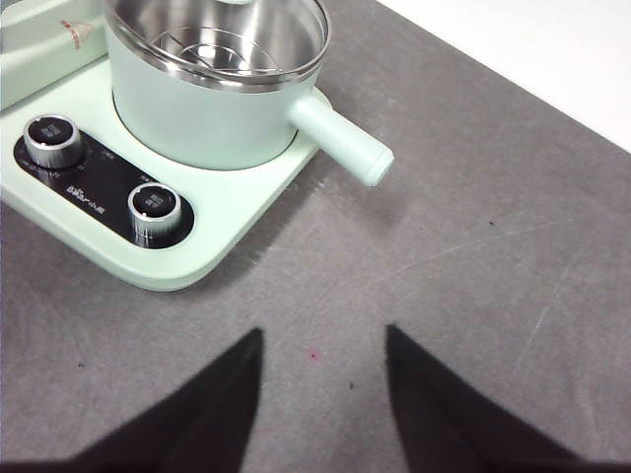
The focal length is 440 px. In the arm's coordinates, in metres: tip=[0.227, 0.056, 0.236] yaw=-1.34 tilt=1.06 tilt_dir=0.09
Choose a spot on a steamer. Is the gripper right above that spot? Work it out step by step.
Steamer: pixel (212, 99)
Spot straight below the gripper: below the picture
Error right in the picture ≈ -0.056 m
Error up in the picture ≈ 0.193 m
Picture right, in the arm's axes = (cos(yaw), sin(yaw)) = (cos(-1.34), sin(-1.34)) = (0.229, -0.973)
Picture up, in the arm's axes = (-sin(yaw), cos(yaw)) = (0.973, 0.229)
Move = error right × picture right + error up × picture up = -0.056 × (0.229, -0.973) + 0.193 × (0.973, 0.229) = (0.175, 0.099) m
New position = tip + move = (0.227, 0.056) + (0.175, 0.099) = (0.402, 0.155) m
Distance to move = √(0.175² + 0.099²) = 0.201 m
Lined up (within 0.02 m)? 0.201 ≥ 0.02, so no
